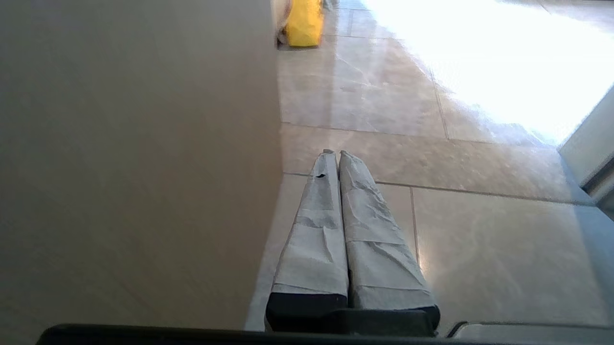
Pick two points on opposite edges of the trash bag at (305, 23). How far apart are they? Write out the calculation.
Physical span ~ 18.5 cm
Edges: (287, 23), (323, 23)
Span in pixels = 323 - 287 = 36 px
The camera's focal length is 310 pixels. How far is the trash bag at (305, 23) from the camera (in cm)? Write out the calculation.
Distance = focal length * physical span / span in pixels = 310 * 18.5 / 36 = 159.3 cm
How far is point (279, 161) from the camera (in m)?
0.943
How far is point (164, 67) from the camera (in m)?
0.298
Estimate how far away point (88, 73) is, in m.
0.210
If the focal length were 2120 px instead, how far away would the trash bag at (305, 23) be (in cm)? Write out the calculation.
Distance = focal length * physical span / span in pixels = 2120 * 18.5 / 36 = 1089.4 cm
